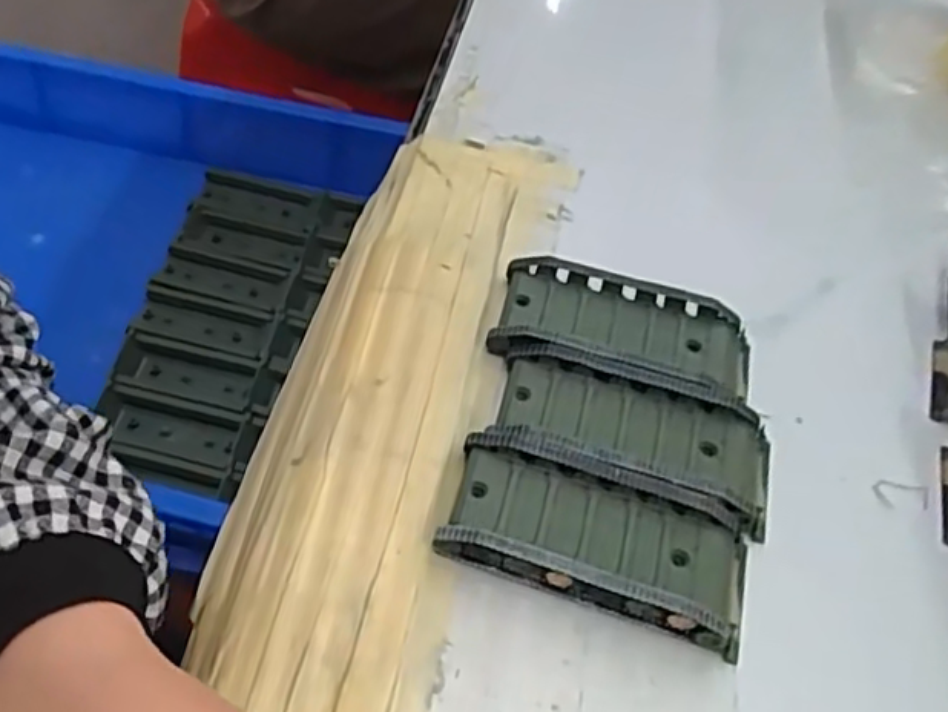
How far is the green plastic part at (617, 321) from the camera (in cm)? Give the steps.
Edge pixels: (505, 301), (749, 353)
Real span: about 9.5 cm
Span in pixels = sqrt((749 - 505)^2 + (353 - 301)^2) = 249 px
Focal length: about 890 px
Depth = focal length * real span / span in pixels = 890 * 9.5 / 249 = 34.0 cm
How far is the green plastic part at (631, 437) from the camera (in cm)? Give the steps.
Edge pixels: (507, 374), (767, 484)
Real span: about 9.9 cm
Span in pixels = sqrt((767 - 507)^2 + (484 - 374)^2) = 282 px
Depth = focal length * real span / span in pixels = 890 * 9.9 / 282 = 31.2 cm
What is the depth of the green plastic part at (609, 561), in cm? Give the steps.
Edge pixels: (458, 489), (742, 596)
Real span: about 9.8 cm
Span in pixels = sqrt((742 - 458)^2 + (596 - 489)^2) = 303 px
Depth = focal length * real span / span in pixels = 890 * 9.8 / 303 = 28.8 cm
